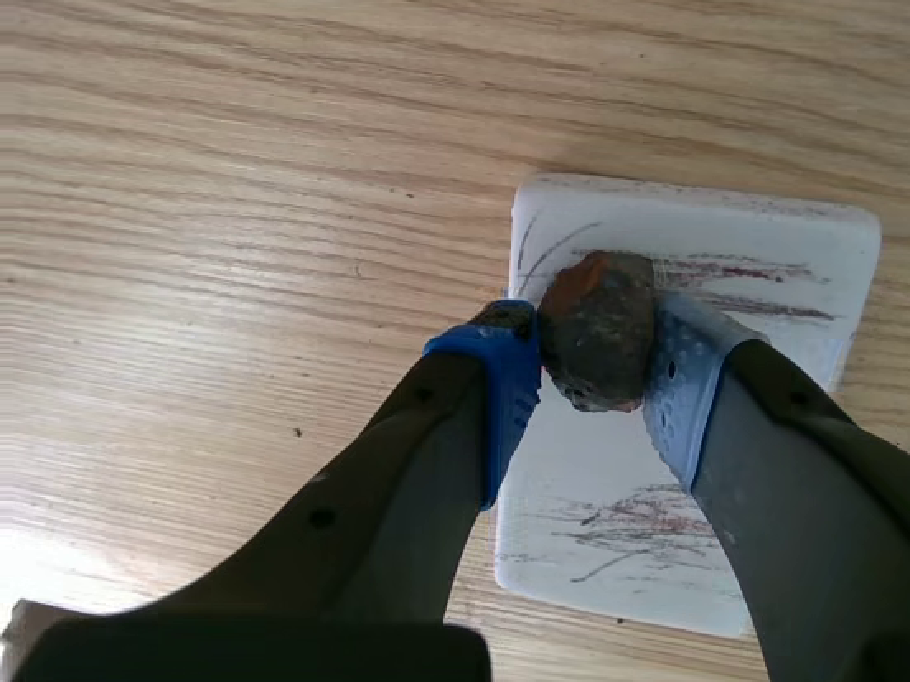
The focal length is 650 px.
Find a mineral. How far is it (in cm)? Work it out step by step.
Position in the image: (597, 328)
Opposite edges: (541, 331), (653, 331)
Apparent span = 653 - 541 = 112 px
Real span ≈ 2.2 cm
Depth = focal length × real span / apparent span = 650 × 2.2 / 112 = 12.8 cm
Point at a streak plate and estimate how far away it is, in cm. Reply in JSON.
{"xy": [773, 247], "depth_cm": 10.7}
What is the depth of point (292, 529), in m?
0.08
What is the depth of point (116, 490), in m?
0.19
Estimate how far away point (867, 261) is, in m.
0.11
